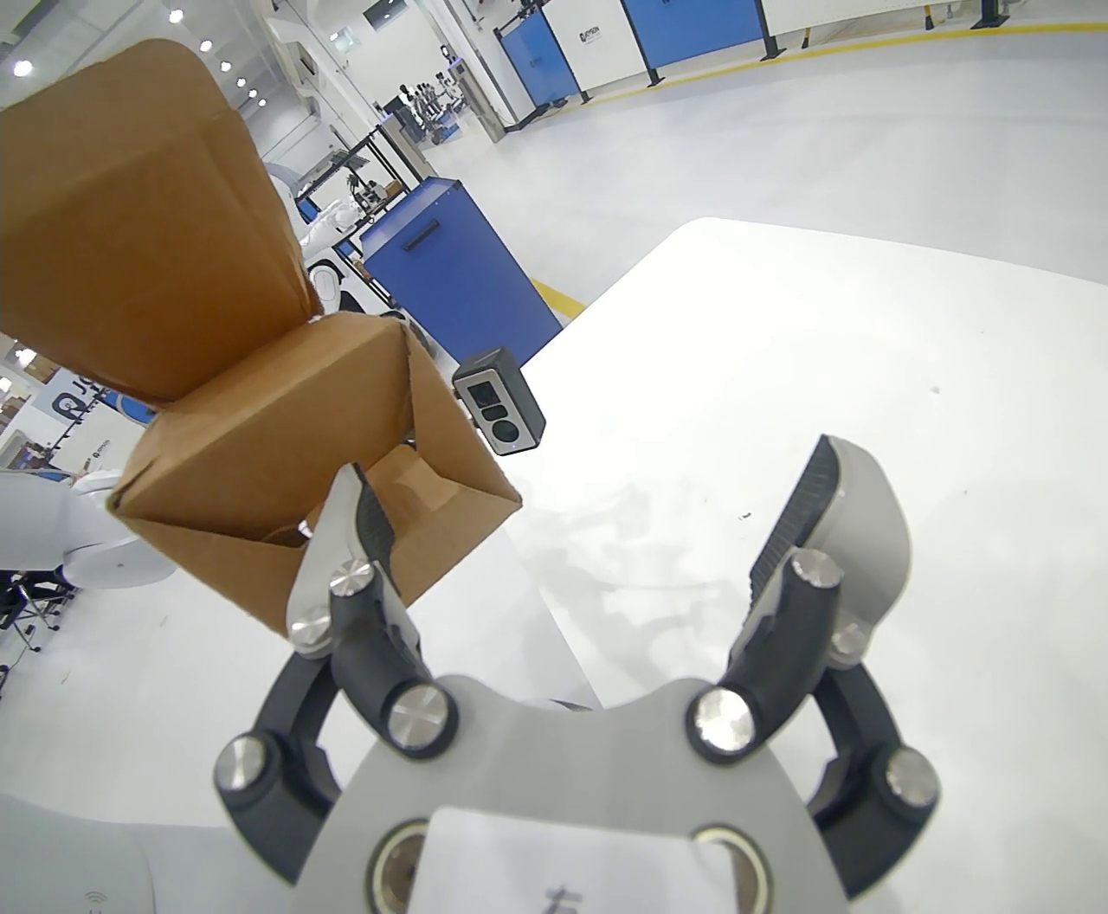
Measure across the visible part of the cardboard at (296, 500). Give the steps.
Physical size ≈ 8.6 cm
Endpoints: (188, 570), (454, 399)
Size in the image = sqrt((454 - 188)^2 + (570 - 399)^2) = 316 px
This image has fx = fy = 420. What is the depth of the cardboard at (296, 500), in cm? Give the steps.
Depth = focal length * physical size / size in the image = 420 * 8.6 / 316 = 11.4 cm
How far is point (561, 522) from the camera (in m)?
0.49
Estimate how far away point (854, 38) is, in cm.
246.4
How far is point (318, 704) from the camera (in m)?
0.07
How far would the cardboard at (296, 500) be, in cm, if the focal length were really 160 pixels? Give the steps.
Depth = focal length * physical size / size in the image = 160 * 8.6 / 316 = 4.4 cm
